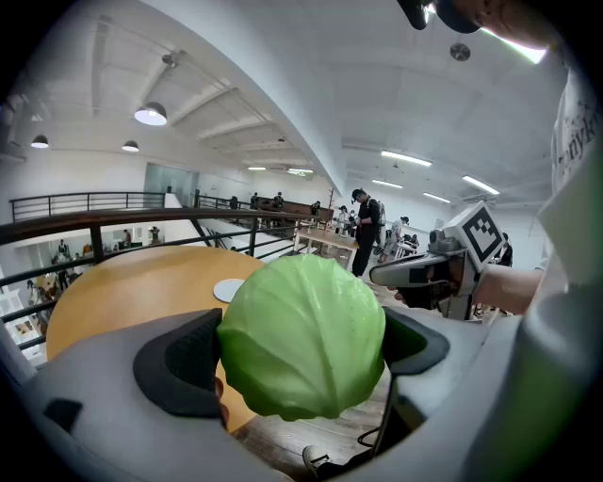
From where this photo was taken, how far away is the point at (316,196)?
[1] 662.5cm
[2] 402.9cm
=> [1] 662.5cm
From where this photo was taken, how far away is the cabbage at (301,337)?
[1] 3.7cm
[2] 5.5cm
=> [2] 5.5cm
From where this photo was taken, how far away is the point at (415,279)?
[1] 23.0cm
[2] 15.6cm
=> [2] 15.6cm
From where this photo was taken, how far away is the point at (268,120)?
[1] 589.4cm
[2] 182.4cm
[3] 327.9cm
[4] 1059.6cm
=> [3] 327.9cm
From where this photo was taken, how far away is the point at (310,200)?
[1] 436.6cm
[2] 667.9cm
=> [2] 667.9cm
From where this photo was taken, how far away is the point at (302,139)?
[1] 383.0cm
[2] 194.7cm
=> [2] 194.7cm
